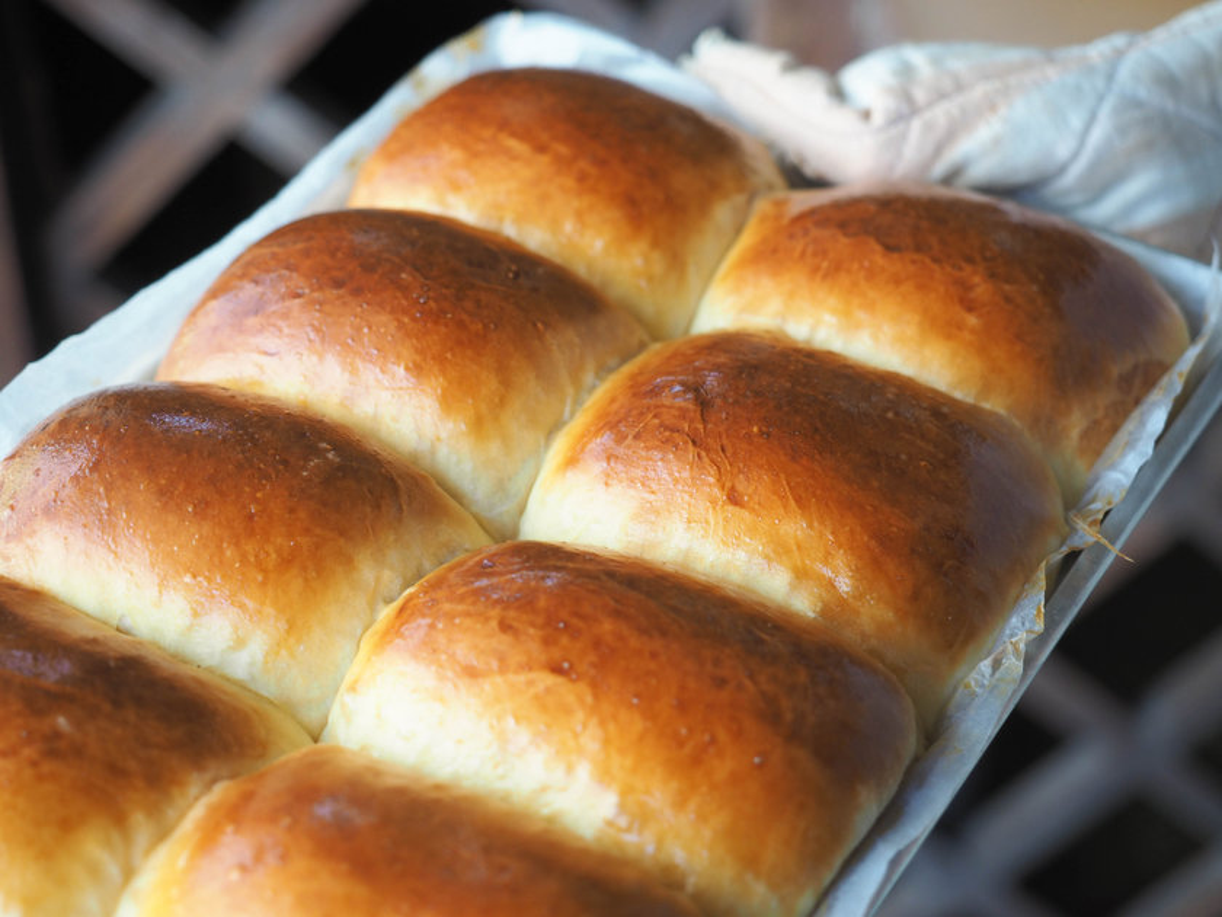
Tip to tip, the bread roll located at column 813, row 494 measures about 9.3 centimetres.
